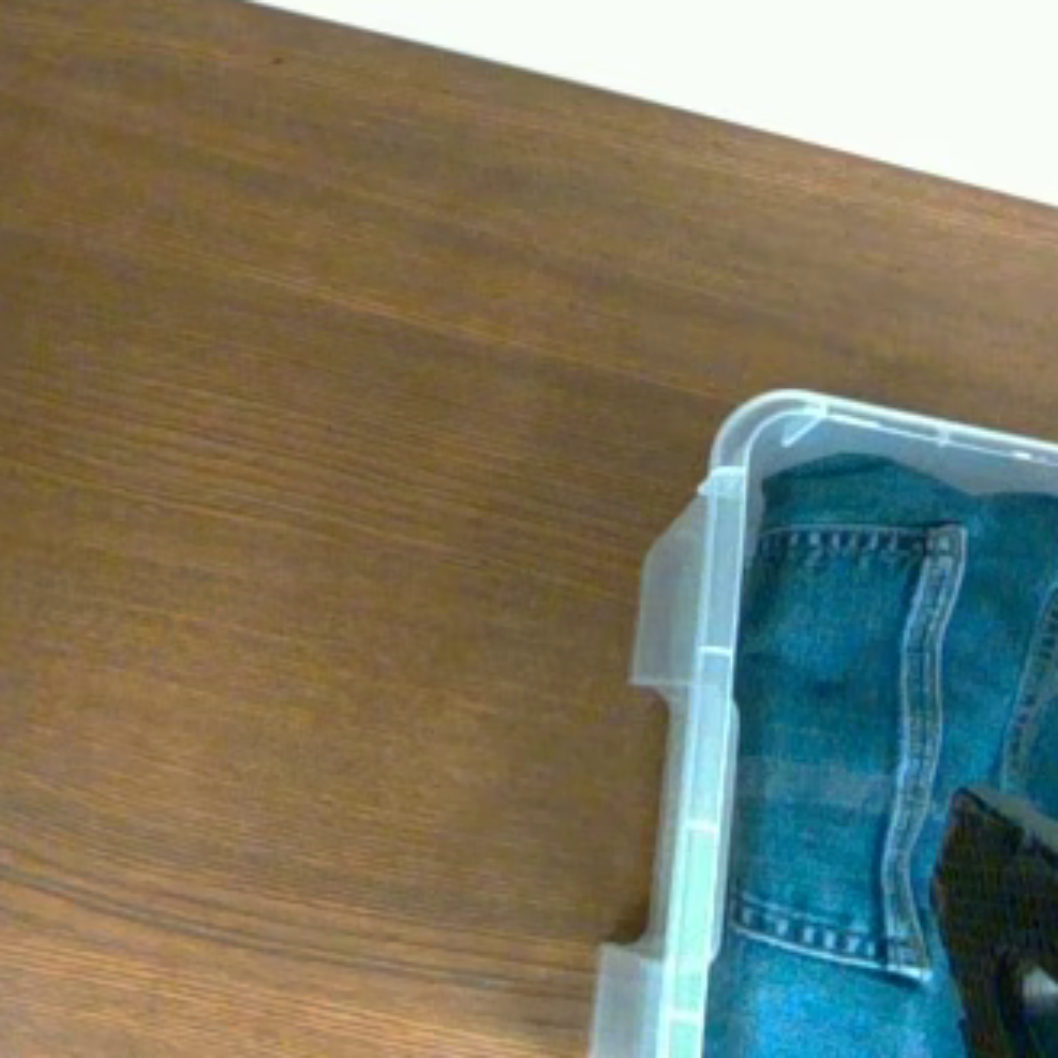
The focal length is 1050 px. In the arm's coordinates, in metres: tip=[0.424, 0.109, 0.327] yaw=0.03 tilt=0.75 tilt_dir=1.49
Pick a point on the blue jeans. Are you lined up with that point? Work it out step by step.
Blue jeans: at (1008, 641)
Where the gripper would land if lowered straight down: (340, 802)
Gap right in the image ~ 0.213 m
Gap up in the image ~ 0.055 m
Image right, in the arm's axes = (cos(yaw), sin(yaw)) = (cos(0.03), sin(0.03)) = (1.000, 0.030)
Image up, in the arm's axes = (-sin(yaw), cos(yaw)) = (-0.030, 1.000)
Move = gap right * image right + gap up * image up = 0.213 * (1.000, 0.030) + 0.055 * (-0.030, 1.000) = (0.211, 0.061) m
Goal = tip + move = (0.424, 0.109) + (0.211, 0.061) = (0.635, 0.170) m
Distance to move = sqrt(0.211**2 + 0.061**2) = 0.220 m
Lined up (within 0.02 m)? 0.220 >= 0.02, so no
